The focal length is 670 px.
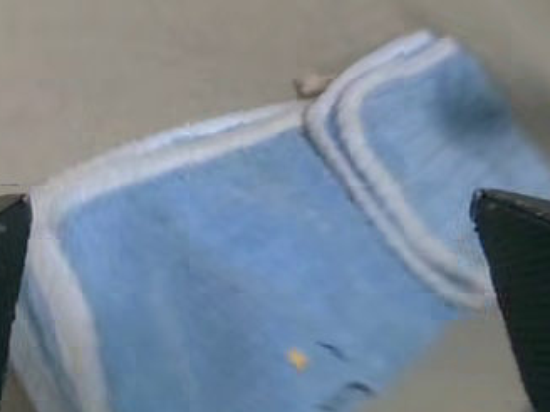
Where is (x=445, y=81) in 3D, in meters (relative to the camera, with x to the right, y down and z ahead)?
(0.092, -0.069, 0.372)

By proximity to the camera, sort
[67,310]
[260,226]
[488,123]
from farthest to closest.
[488,123] > [260,226] > [67,310]

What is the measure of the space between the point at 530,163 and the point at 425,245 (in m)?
0.147

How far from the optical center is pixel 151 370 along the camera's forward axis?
0.598ft

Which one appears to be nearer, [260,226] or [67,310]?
[67,310]

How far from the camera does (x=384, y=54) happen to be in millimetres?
354

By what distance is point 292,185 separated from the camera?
27.2 cm

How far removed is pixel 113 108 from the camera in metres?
0.243

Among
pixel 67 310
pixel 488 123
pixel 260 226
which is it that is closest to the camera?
pixel 67 310

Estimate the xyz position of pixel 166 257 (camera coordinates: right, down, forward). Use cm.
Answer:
(-3.4, 1.6, 20.8)

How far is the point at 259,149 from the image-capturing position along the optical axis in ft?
0.895

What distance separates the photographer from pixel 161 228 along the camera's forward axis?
0.701ft

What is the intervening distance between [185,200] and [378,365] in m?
0.089

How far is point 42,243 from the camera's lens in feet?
0.600

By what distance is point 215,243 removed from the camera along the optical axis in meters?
0.224

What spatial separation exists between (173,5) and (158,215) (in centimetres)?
13.6

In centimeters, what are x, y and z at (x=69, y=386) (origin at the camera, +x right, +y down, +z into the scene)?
(-5.3, 4.6, 16.8)

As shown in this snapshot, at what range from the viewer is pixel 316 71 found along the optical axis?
0.347 meters

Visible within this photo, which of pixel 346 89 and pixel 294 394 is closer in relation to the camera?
pixel 294 394

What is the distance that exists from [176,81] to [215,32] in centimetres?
5.2

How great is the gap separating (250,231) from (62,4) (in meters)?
0.125

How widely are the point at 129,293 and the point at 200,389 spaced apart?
34 mm

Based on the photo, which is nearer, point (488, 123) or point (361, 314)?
point (361, 314)
